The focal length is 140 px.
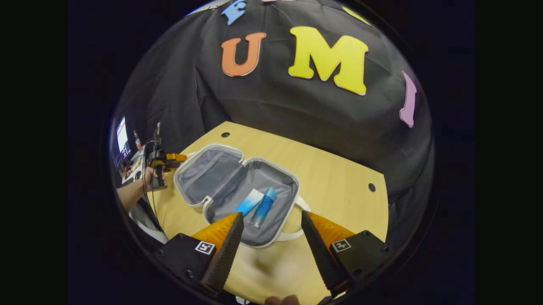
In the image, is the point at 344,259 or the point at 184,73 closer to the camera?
the point at 344,259

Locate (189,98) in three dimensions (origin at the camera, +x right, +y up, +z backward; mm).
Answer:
(-486, 457, -651)

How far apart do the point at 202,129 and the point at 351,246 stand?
96.3cm

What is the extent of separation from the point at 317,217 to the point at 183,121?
963mm

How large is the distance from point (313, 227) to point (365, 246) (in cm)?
5.6

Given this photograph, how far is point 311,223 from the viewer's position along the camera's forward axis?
11.9 centimetres

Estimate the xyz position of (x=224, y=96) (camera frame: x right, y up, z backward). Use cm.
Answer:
(-25.8, 44.0, -67.0)

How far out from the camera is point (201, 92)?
64.7 centimetres

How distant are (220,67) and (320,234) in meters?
0.851

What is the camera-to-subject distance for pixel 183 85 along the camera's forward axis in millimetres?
578

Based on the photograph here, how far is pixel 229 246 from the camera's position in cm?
9.0

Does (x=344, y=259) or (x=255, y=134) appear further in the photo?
(x=255, y=134)

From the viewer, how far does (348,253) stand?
6.0 cm

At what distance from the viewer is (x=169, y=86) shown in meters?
0.551

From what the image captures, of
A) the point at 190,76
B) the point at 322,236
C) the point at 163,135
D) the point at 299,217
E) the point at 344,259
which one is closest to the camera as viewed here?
the point at 344,259

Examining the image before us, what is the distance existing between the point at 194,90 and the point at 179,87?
0.119 m

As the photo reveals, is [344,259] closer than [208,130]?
Yes

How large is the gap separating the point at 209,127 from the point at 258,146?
426 millimetres

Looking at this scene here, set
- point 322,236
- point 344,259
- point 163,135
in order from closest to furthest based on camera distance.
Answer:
point 344,259 → point 322,236 → point 163,135

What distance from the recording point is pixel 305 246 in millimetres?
320

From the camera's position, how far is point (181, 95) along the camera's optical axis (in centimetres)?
62.3

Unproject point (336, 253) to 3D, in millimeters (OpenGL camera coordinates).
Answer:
(43, -65, -64)
